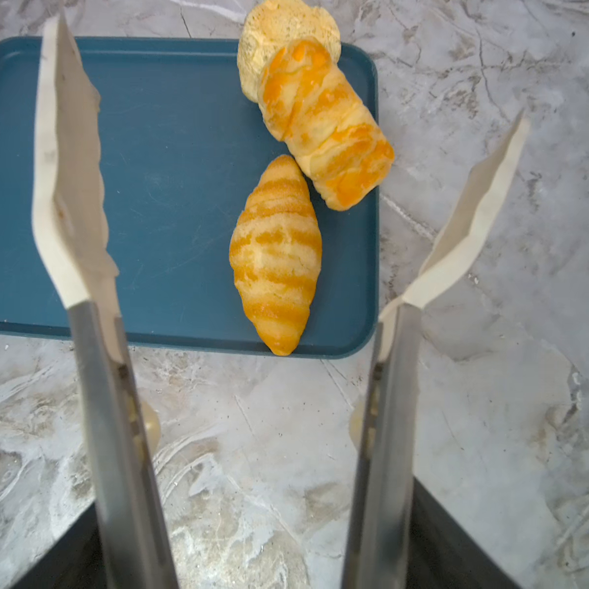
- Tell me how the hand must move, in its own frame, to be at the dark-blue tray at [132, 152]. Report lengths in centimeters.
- left 11.5 cm / up 5.8 cm / forward 25.8 cm
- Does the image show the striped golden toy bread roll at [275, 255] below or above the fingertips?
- above
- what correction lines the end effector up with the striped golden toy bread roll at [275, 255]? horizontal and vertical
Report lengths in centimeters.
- right 1.0 cm / up 0.7 cm
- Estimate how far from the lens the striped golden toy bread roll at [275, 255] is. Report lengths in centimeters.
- 22.3 cm
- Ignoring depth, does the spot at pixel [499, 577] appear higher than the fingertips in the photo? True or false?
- false
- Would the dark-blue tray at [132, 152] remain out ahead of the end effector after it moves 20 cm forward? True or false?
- true
